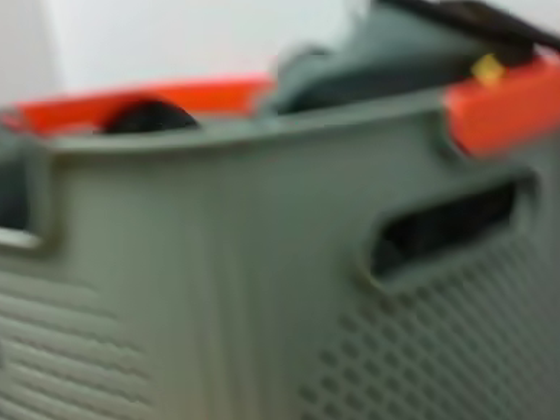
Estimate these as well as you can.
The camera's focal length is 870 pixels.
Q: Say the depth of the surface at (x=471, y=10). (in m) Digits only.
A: 0.398
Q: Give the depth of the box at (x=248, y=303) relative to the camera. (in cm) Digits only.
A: 28.8
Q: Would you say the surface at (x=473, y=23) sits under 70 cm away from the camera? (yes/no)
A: Yes
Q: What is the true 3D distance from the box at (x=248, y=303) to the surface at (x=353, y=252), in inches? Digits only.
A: 1.7
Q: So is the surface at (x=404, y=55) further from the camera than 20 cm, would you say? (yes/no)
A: Yes
